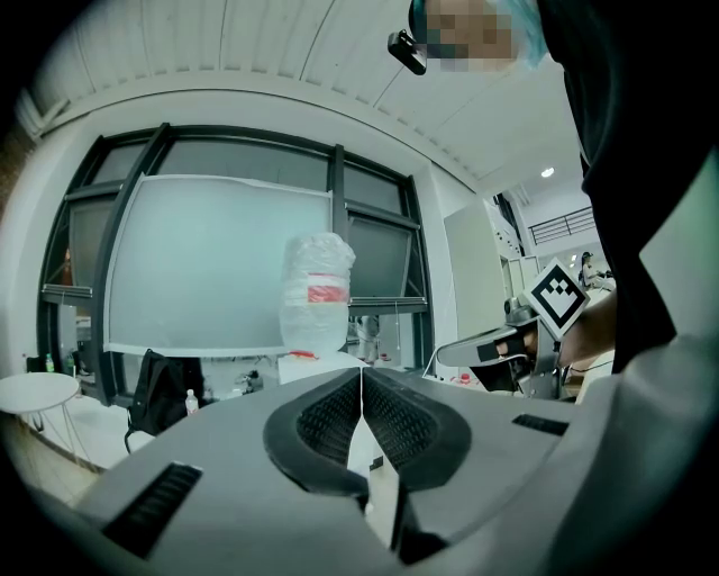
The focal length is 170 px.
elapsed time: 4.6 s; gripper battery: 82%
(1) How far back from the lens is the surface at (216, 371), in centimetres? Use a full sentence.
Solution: The camera's distance to the surface at (216, 371) comes out to 93.0 centimeters.
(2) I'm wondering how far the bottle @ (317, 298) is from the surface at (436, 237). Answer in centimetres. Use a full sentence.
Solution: The 3D distance between the surface at (436, 237) and the bottle @ (317, 298) comes to 146.5 centimeters.
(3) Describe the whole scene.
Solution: A wide-angle view from a gripper with dark, ridged fingertips shows a bright white room with a large dark-framed window. A big water jug wrapped in clear plastic stands near the middle, with a black bag and a small round white table to the left. On the right, a person in dark clothing is close to the camera, beside a device bearing a black-and-white marker.
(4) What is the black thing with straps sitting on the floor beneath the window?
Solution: A backpack
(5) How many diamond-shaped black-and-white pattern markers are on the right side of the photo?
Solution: One
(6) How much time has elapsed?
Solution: The elapsed time is 4.6 seconds.
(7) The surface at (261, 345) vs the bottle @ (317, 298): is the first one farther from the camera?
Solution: Yes
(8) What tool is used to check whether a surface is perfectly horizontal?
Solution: A spirit level
